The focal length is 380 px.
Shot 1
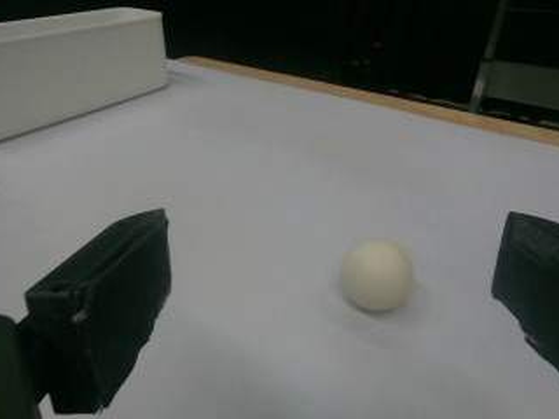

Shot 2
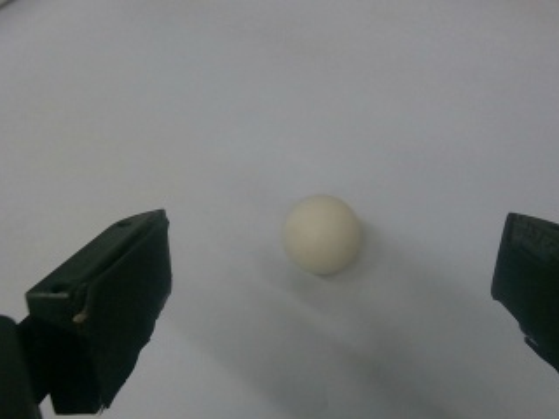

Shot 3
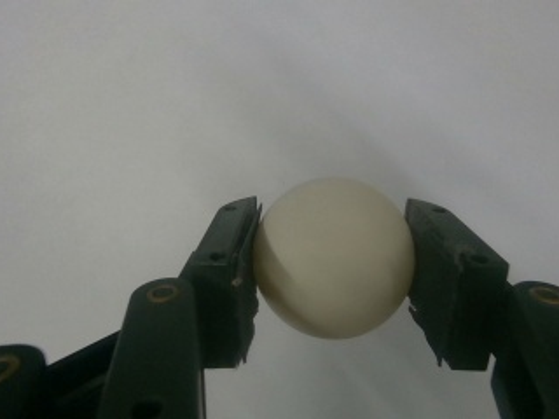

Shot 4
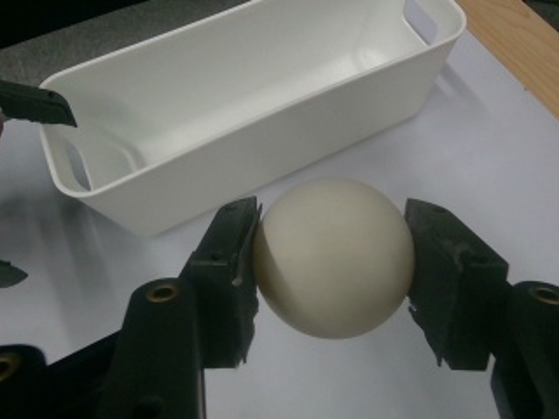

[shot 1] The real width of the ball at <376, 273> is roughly 40 millimetres.
